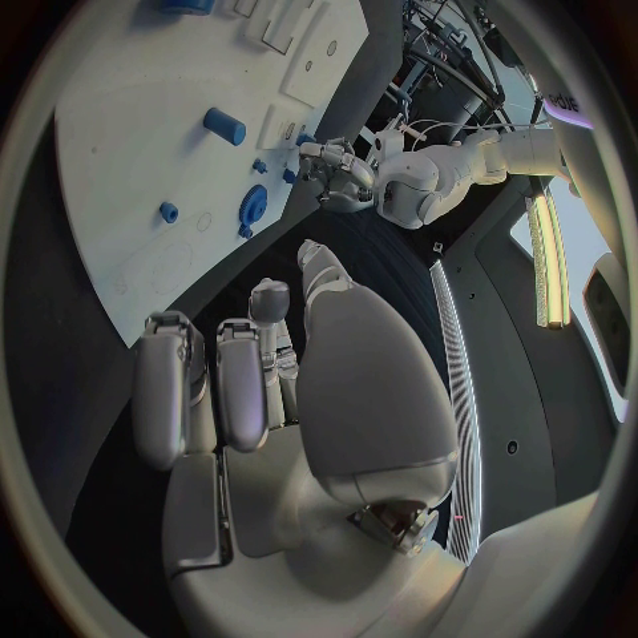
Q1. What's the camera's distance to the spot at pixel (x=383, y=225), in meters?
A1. approximately 2.15 meters

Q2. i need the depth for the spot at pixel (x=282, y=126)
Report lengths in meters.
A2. approximately 0.20 meters

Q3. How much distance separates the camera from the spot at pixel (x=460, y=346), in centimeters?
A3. approximately 176 centimeters

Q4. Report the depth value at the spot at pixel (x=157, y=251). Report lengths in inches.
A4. approximately 6 inches

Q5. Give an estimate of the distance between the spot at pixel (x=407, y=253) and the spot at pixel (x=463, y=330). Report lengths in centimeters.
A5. approximately 116 centimeters

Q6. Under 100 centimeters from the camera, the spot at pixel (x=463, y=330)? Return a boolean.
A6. false

